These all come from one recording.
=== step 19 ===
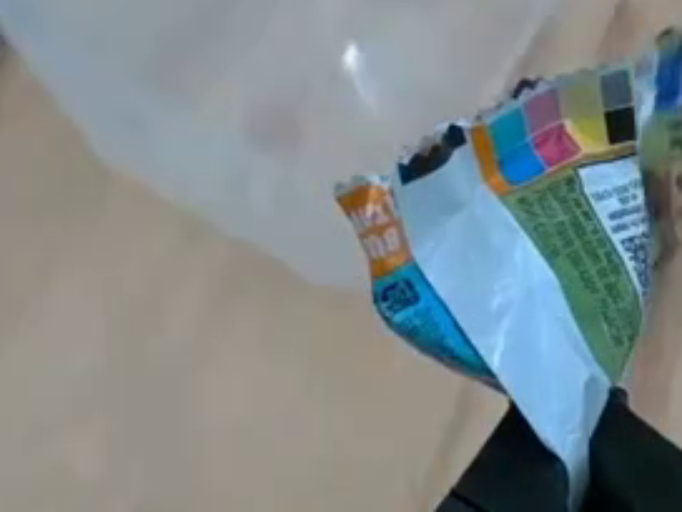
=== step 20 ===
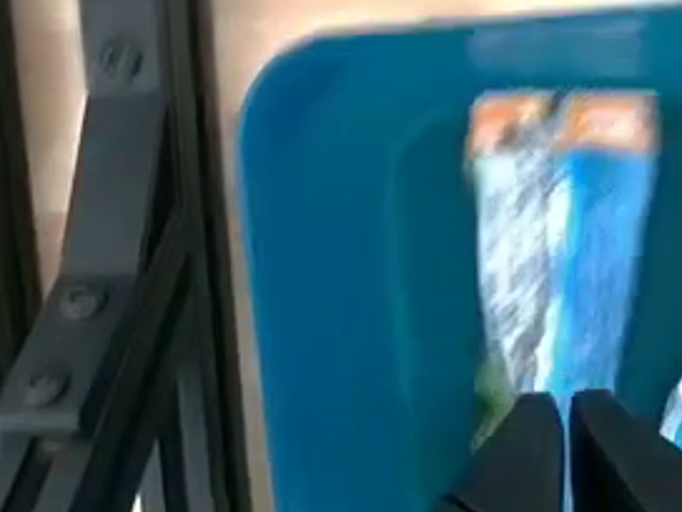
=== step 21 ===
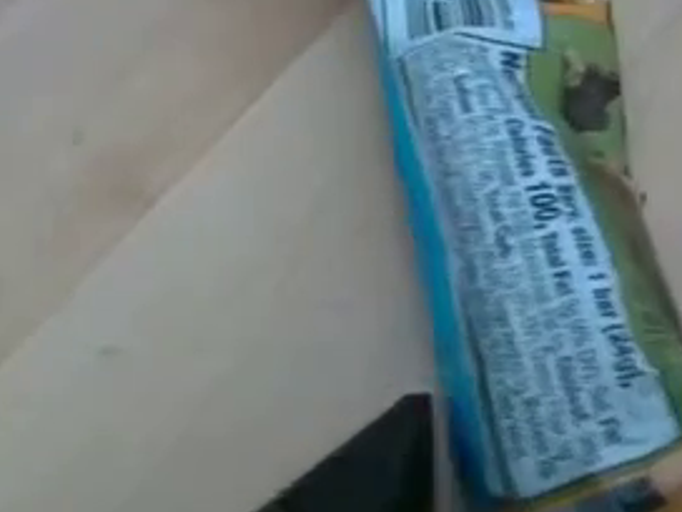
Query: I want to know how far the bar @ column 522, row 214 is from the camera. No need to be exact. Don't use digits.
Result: ten centimetres
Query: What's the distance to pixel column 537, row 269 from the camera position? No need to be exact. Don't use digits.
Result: nine centimetres
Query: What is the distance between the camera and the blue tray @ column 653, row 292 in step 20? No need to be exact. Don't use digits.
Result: eighteen centimetres
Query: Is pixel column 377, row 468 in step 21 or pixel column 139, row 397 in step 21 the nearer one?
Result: pixel column 377, row 468 in step 21
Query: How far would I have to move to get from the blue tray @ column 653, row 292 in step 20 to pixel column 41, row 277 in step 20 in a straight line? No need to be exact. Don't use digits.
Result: seventeen centimetres
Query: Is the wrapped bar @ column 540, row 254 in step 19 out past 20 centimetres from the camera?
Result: no
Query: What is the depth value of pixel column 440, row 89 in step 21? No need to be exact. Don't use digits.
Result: eleven centimetres
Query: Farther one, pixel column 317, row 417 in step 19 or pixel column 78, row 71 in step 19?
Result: pixel column 78, row 71 in step 19
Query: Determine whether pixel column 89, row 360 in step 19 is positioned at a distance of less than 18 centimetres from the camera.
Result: no
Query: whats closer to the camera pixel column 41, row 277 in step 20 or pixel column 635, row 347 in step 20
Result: pixel column 635, row 347 in step 20
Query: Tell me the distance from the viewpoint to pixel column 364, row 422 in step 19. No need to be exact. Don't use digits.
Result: twenty-seven centimetres
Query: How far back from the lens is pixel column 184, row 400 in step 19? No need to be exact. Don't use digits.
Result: twenty-seven centimetres
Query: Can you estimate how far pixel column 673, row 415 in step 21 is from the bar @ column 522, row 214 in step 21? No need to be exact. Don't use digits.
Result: three centimetres
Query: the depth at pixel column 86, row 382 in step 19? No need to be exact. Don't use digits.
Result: twenty-seven centimetres
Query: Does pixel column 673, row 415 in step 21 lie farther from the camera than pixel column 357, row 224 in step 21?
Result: no
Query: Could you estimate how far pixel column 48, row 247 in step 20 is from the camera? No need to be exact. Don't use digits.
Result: twenty-four centimetres
